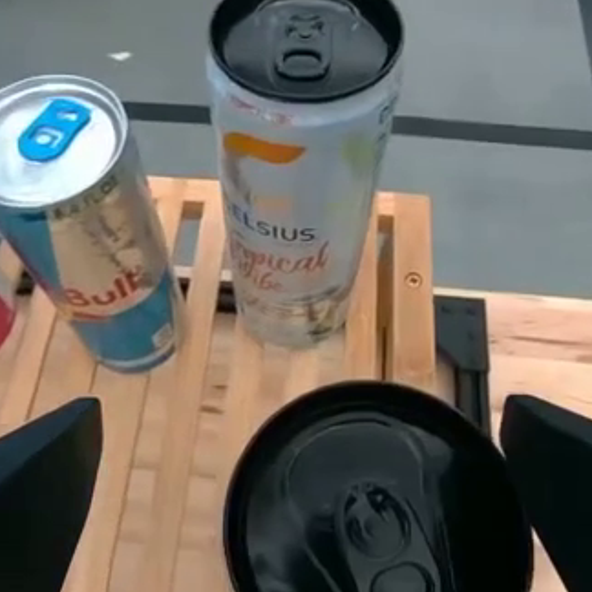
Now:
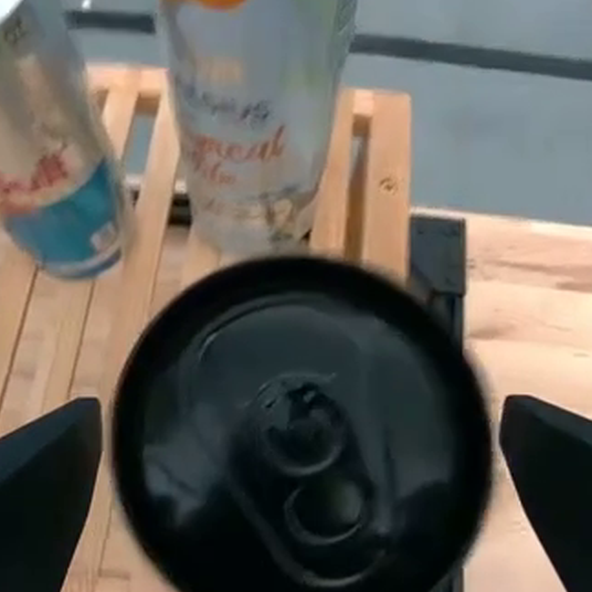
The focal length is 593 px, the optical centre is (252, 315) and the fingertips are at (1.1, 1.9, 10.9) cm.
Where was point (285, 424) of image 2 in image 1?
[361, 519]
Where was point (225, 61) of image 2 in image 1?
[278, 199]
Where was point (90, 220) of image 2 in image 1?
[152, 323]
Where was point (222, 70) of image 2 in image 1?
[274, 206]
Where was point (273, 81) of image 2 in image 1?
[318, 211]
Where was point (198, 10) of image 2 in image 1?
[256, 162]
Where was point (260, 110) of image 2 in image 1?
[306, 234]
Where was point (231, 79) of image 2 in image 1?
[282, 212]
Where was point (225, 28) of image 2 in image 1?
[280, 176]
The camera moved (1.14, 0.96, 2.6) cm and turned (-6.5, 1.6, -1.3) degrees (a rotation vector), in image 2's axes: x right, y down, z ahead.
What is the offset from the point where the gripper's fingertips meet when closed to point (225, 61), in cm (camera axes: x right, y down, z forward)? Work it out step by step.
In image 1: (278, 199)
Lens distortion: small
Without the rotation = (278, 199) rotated by (6.5, -1.6, 1.3) degrees = (265, 128)
Parallax in y = 128 - 61 = 67 px
Pixels from centre = 128 - 315 = -187 px
Depth = (focal length · move down - pixels from centre · move ahead) / parallax = (593 · 0.96 - (-187) · 2.6) / 67 = (569.28 - (-486.2)) / 67 = 1055.48 / 67 = 15.8 cm
Right of the camera = (x - centre x) · depth / focal length = (225 - 252) · 15.8 / 593 = -0.7 cm
Down from the camera = (y - centre y) · depth / focal length = (61 - 315) · 15.8 / 593 = -6.8 cm
Offset = (right, down, depth) - fingertips = (-0.7, -6.8, 15.8) - (1.1, 1.9, 10.9) = (-1.8, -8.7, 4.9) cm
Between the fingers? no
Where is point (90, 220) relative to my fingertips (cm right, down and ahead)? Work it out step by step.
In image 1: (152, 323)
Lens distortion: small
Without the rotation = (152, 323) rotated by (6.5, -1.6, 1.3) degrees = (135, 253)
Parallax in x = 135 - 90 = 45 px
Pixels from centre = 135 - 252 = -117 px
Depth = (focal length · move right - pixels from centre · move ahead) / parallax = (593 · 1.14 - (-117) · 2.6) / 45 = (676.02 - (-304.2)) / 45 = 980.22 / 45 = 21.8 cm
Right of the camera = (x - centre x) · depth / focal length = (90 - 252) · 21.8 / 593 = -6.0 cm
Down from the camera = (y - centre y) · depth / focal length = (220 - 315) · 21.8 / 593 = -3.5 cm
Offset = (right, down, depth) - fingertips = (-6.0, -3.5, 21.8) - (1.1, 1.9, 10.9) = (-7.1, -5.4, 10.9) cm
Between the fingers? no
